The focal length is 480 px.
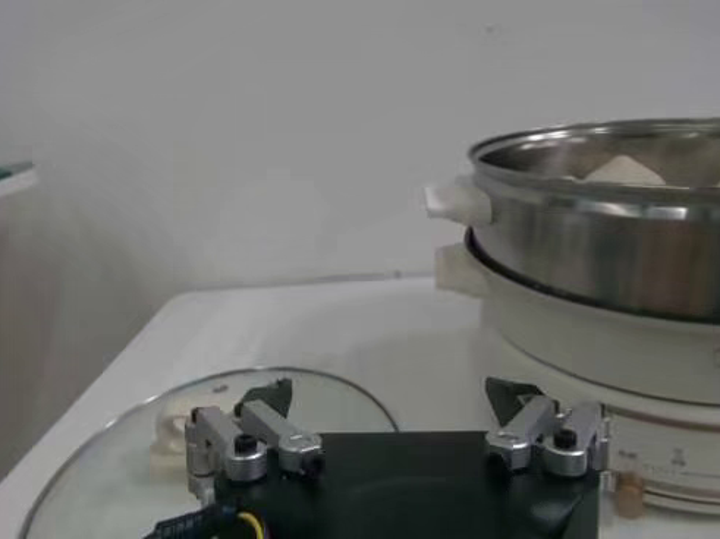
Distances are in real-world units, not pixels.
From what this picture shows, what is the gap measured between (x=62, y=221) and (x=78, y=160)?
9.8 centimetres

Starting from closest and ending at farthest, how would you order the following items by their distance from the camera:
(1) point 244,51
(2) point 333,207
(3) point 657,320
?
(3) point 657,320 < (1) point 244,51 < (2) point 333,207

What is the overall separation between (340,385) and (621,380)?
0.257 meters

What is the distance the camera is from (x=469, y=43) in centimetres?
59.7

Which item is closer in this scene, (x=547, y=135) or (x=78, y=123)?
(x=547, y=135)

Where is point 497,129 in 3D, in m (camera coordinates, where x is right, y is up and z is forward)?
(0.183, 0.185, 0.637)

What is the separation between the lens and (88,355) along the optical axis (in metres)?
0.778

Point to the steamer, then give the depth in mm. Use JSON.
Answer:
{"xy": [656, 277], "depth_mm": 253}

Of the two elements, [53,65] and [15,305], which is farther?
[15,305]

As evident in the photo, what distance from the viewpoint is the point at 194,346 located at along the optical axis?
0.574 m

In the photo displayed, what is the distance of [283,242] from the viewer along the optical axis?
2.307 ft

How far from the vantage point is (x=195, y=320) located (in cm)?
64.2

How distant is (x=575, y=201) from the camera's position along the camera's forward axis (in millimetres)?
267

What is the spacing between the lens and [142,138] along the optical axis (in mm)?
653

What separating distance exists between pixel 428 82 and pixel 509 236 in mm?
366

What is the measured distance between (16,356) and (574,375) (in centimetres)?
84.5

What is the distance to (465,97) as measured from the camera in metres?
0.623

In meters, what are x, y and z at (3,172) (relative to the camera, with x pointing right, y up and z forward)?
(-0.399, 0.109, 0.540)
